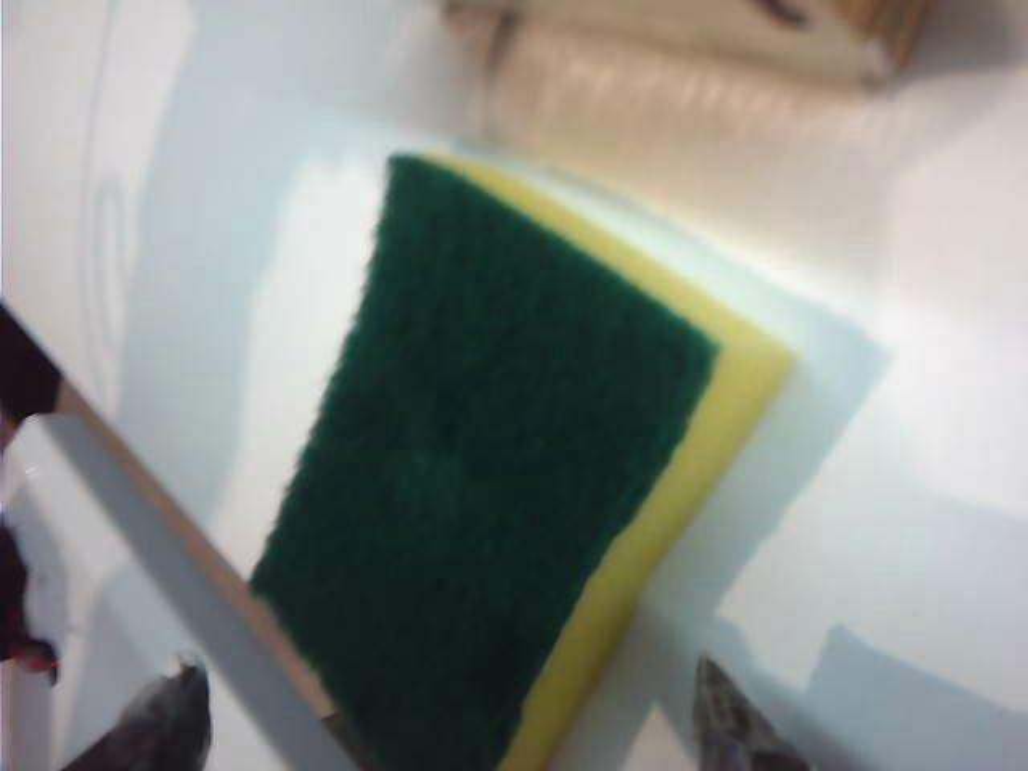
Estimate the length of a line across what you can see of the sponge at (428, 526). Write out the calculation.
Real span ≈ 10.3 cm
Edge pixels: (327, 691), (608, 234)
Span in pixels = √((608 − 327)² + (691 − 234)²) = 536 px
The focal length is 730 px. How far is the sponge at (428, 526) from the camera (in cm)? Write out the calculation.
Distance from the camera = focal length × real span / span in pixels = 730 × 10.3 / 536 = 14.0 cm
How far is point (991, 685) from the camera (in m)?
0.10
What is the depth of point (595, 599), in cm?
11.5
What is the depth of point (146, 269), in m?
0.26
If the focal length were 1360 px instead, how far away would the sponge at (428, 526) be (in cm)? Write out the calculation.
Distance from the camera = focal length × real span / span in pixels = 1360 × 10.3 / 536 = 26.1 cm
